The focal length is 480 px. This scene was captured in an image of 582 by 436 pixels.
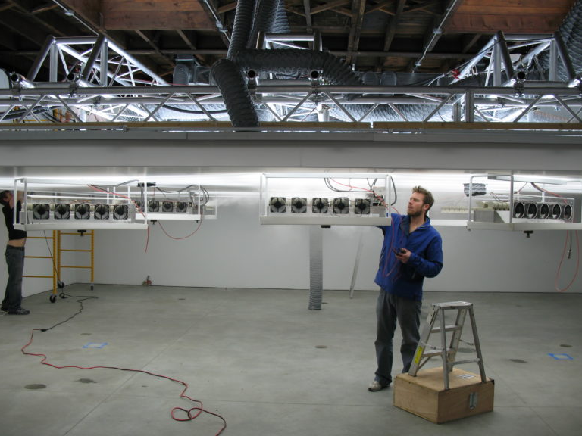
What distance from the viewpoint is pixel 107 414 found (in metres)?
3.55

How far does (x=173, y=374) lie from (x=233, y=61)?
296cm

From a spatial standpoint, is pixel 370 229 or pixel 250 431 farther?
pixel 370 229

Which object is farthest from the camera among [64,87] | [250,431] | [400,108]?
[400,108]

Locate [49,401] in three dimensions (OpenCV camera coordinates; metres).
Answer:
(-1.90, 1.45, 3.77)

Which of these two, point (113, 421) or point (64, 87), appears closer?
point (113, 421)

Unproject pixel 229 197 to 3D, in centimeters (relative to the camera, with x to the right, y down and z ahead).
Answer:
(-130, -42, 1015)

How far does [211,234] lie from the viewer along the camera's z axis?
33.1 feet

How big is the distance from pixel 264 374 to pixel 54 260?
513 cm

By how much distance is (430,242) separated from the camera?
3623 millimetres

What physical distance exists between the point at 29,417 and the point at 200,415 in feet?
4.02

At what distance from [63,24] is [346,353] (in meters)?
5.51

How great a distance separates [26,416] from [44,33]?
17.6 feet

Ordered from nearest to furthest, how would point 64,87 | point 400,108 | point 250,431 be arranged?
point 250,431
point 64,87
point 400,108

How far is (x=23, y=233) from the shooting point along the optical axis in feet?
21.6

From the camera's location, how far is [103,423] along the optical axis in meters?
3.40

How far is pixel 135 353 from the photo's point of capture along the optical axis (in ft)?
16.8

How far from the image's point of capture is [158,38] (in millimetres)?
6450

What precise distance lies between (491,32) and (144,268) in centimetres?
785

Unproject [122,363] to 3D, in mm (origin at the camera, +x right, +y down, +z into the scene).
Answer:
(-1679, 1452, 4777)

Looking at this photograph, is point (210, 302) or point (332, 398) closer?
point (332, 398)

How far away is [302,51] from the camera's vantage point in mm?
4679

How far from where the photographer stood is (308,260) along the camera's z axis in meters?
9.91
